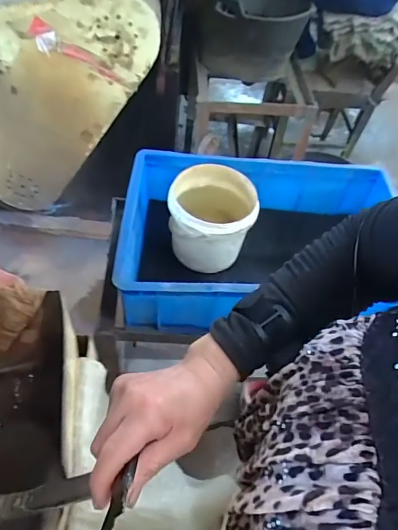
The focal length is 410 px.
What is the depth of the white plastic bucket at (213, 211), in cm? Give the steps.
Opposite edges: (211, 163), (211, 273)
Actual size ≈ 21.2 cm
Size in pixels = 273 − 163 = 110 px
Distance = focal length × actual size ÷ size in pixels = 410 × 21.2 ÷ 110 = 79.0 cm
